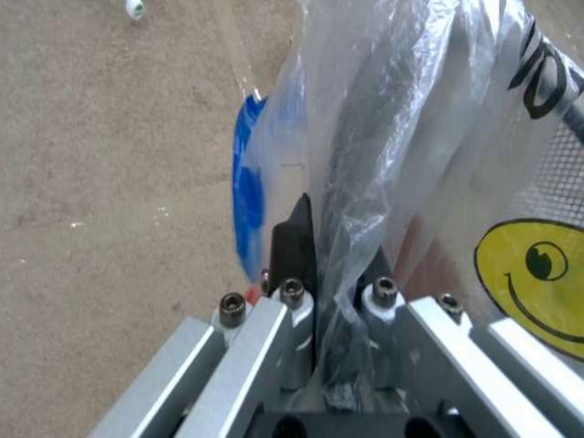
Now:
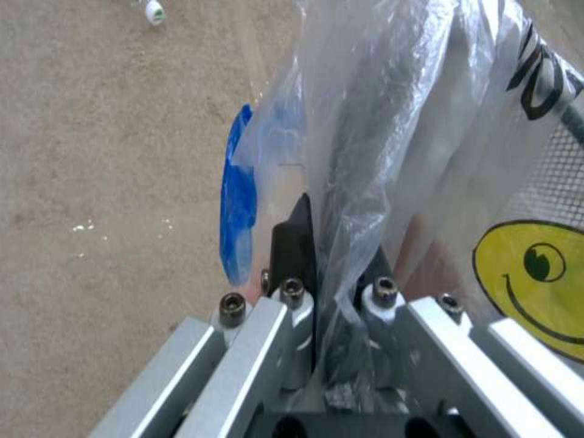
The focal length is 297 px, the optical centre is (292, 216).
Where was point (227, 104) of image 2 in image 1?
[212, 92]
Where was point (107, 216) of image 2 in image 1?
[105, 209]
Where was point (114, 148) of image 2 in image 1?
[106, 144]
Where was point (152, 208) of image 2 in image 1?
[147, 198]
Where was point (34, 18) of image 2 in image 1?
[15, 23]
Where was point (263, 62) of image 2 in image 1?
[245, 48]
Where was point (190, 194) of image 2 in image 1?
[182, 181]
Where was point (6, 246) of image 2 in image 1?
[12, 247]
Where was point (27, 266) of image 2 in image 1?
[33, 263]
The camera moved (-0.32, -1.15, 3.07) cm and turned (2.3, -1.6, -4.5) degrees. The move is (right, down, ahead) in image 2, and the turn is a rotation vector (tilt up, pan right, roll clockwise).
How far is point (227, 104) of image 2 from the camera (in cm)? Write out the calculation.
Match in image 1: (212, 92)
Lens distortion: small, but non-square pixels can throw off triangulation
Depth by eye ≈ 59.0 cm
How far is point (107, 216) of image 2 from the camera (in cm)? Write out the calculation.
Match in image 1: (105, 209)
Lens distortion: small
Corrected for the turn = (105, 209) rotated by (-2.3, 1.6, 4.5) degrees = (117, 207)
Disparity in x = 117 − 107 = 10 px
Pixels from centre = 117 − 292 = -175 px
Depth = (focal length × move right − pixels from centre × move ahead) ÷ disparity = (297 × (-0.32) − (-175) × 3.07) ÷ 10 = (-95.04 − (-537.25)) ÷ 10 = 442.21 ÷ 10 = 44.2 cm
